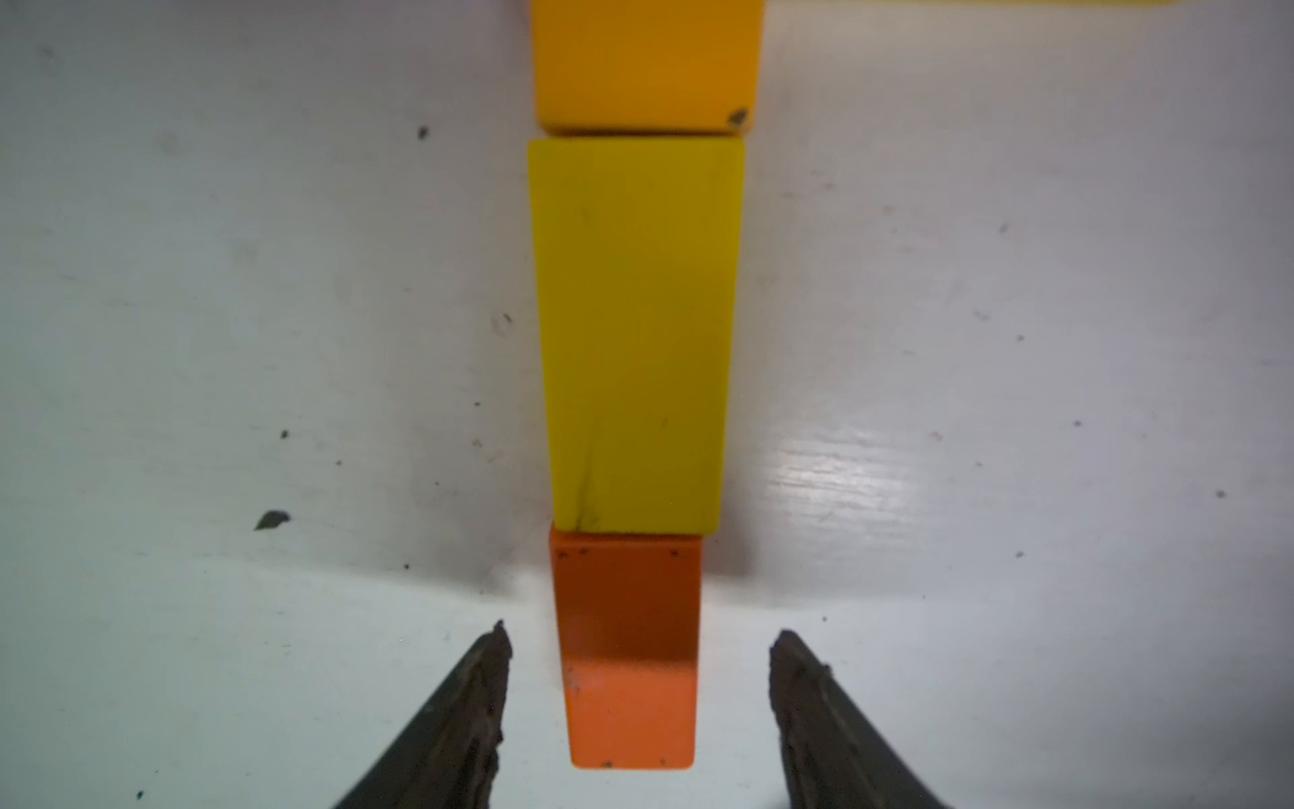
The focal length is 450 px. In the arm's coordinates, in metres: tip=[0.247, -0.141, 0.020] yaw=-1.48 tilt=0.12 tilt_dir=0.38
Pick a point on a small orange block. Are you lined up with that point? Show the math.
Small orange block: at (627, 582)
Spot straight below the gripper: (640, 655)
Error right in the picture ≈ -0.002 m
Error up in the picture ≈ 0.020 m
Picture right, in the arm's axes = (cos(yaw), sin(yaw)) = (cos(-1.48), sin(-1.48)) = (0.091, -0.996)
Picture up, in the arm's axes = (-sin(yaw), cos(yaw)) = (0.996, 0.091)
Move = error right * picture right + error up * picture up = -0.002 * (0.091, -0.996) + 0.020 * (0.996, 0.091) = (0.020, 0.004) m
New position = tip + move = (0.247, -0.141) + (0.020, 0.004) = (0.267, -0.137) m
Length of the move = sqrt(0.020^2 + 0.004^2) = 0.02040 m
Lined up (within 0.02 m)? 0.02040 >= 0.02, so no
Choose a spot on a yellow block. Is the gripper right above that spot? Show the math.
Yellow block: at (635, 203)
Spot straight below the gripper: (640, 655)
Error right in the picture ≈ 0.000 m
Error up in the picture ≈ 0.082 m
Picture right, in the arm's axes = (cos(yaw), sin(yaw)) = (cos(-1.48), sin(-1.48)) = (0.091, -0.996)
Picture up, in the arm's axes = (-sin(yaw), cos(yaw)) = (0.996, 0.091)
Move = error right * picture right + error up * picture up = 0.000 * (0.091, -0.996) + 0.082 * (0.996, 0.091) = (0.082, 0.007) m
New position = tip + move = (0.247, -0.141) + (0.082, 0.007) = (0.329, -0.134) m
Length of the move = sqrt(0.082^2 + 0.007^2) = 0.082 m
Lined up (within 0.02 m)? 0.082 >= 0.02, so no
